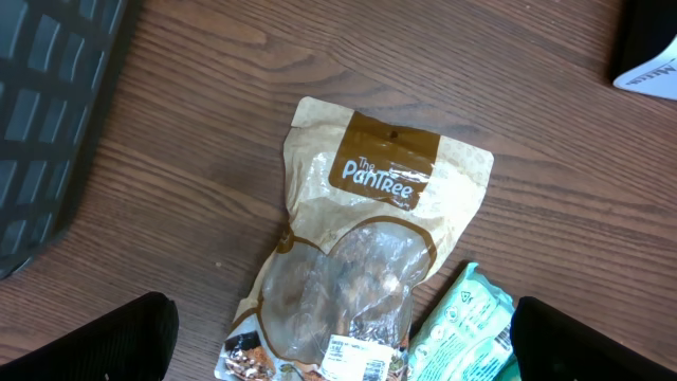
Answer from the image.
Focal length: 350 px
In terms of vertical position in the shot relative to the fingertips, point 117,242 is further up.
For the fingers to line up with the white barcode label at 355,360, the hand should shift 12 mm right.
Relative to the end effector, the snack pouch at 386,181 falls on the right.
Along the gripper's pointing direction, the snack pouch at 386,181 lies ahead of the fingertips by 158 mm.
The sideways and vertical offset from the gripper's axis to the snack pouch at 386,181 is 35 mm right and 32 mm down.
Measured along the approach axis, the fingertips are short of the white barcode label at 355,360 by 99 mm.
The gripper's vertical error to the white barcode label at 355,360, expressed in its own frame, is 147 mm down.
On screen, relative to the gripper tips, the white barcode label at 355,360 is lower.
